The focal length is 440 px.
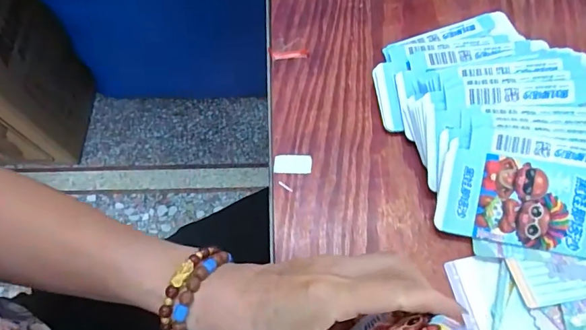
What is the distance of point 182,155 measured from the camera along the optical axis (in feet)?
3.69

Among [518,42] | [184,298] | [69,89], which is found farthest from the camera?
[69,89]

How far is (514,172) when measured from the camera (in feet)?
1.09

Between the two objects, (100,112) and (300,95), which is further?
(100,112)

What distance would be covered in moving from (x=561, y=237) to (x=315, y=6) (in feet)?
1.02

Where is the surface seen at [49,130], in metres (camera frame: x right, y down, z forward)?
(-0.548, -0.078, 0.986)

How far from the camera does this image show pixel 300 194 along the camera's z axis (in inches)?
14.50

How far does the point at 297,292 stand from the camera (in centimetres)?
24.4

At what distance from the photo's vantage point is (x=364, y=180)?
1.208 feet

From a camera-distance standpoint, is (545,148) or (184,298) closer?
(184,298)

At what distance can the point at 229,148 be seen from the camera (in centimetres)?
112.3

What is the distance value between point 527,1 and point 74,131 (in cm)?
106.4

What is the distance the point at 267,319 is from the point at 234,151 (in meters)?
0.90

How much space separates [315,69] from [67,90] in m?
0.89

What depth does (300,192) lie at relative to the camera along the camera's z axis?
36.9 centimetres

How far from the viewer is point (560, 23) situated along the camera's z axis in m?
0.43

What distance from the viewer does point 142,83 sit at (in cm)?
124.3

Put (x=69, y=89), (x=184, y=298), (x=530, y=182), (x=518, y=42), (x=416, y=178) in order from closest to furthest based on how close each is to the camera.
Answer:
(x=184, y=298) < (x=530, y=182) < (x=416, y=178) < (x=518, y=42) < (x=69, y=89)

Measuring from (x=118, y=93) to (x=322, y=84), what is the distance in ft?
3.31

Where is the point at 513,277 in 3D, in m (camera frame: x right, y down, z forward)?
(0.161, 0.082, 0.320)

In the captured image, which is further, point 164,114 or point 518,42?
point 164,114

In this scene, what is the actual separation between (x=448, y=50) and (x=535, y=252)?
0.19 m

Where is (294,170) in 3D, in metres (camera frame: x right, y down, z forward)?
(0.001, 0.004, 0.378)
